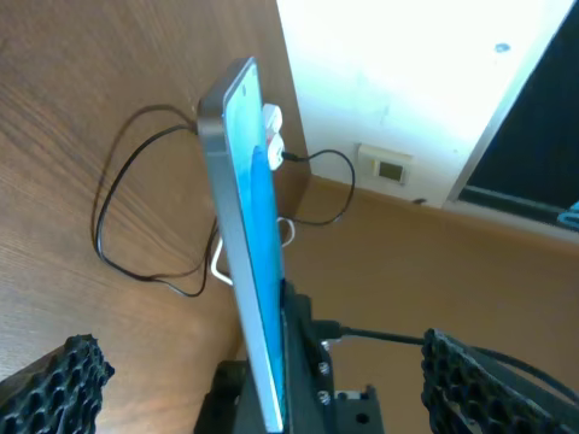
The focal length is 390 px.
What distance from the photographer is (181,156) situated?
498mm

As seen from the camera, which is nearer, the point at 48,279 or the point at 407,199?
the point at 48,279

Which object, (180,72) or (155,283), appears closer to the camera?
(180,72)

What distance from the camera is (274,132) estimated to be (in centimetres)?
66.3

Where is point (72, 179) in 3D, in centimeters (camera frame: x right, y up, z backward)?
(-19.8, 3.5, -34.6)

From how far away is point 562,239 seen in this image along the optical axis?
1.02 meters

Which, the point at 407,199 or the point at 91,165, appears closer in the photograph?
the point at 91,165

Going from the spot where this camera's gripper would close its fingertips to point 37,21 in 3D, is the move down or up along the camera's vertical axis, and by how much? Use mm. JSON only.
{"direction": "up", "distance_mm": 176}

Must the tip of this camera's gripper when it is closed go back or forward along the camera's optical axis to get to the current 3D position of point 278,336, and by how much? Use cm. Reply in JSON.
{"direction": "forward", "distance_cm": 8.0}

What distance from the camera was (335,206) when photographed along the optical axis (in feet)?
3.72

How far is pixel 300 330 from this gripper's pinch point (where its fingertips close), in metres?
0.12

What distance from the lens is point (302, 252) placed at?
1091 millimetres

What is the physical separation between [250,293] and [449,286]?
0.97 m

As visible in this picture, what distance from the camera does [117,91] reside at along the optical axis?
0.36 meters

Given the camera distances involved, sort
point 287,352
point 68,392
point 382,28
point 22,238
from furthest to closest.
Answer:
point 382,28 > point 22,238 > point 287,352 > point 68,392

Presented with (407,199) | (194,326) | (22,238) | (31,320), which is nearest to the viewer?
(22,238)

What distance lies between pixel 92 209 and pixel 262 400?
297 millimetres

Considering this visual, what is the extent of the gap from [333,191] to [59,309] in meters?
0.88

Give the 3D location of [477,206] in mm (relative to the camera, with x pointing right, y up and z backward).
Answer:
(489, 27, -1051)

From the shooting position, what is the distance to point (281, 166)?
0.89 metres

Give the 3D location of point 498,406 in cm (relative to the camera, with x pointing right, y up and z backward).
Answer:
(3.7, -3.4, -7.1)

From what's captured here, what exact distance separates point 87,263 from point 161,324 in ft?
0.73

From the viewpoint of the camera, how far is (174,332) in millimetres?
630

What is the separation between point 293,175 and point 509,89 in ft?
1.67

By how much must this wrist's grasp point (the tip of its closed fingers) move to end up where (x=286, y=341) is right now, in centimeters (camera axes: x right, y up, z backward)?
(0.5, -2.5, -9.0)

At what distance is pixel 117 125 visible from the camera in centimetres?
37.8

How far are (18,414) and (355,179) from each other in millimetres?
1047
